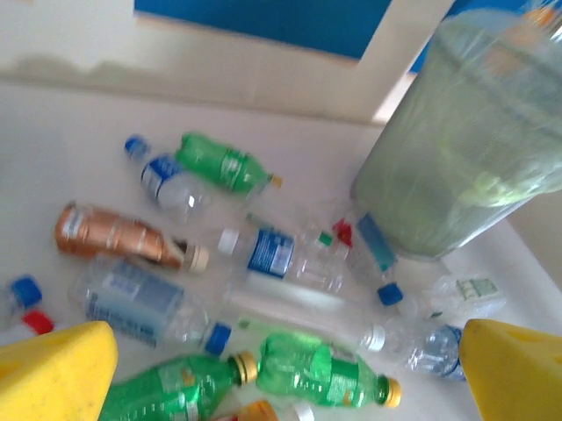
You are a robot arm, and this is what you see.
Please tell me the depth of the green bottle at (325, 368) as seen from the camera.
0.347 m or so.

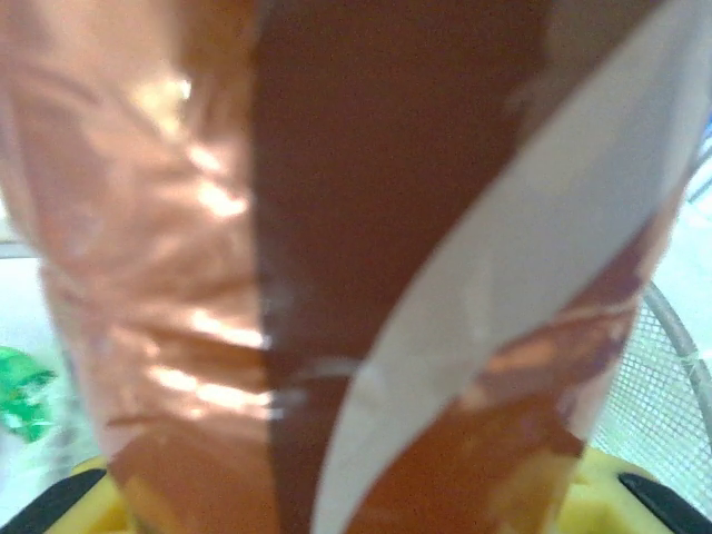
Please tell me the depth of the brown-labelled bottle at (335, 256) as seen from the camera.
0.056 m or so.

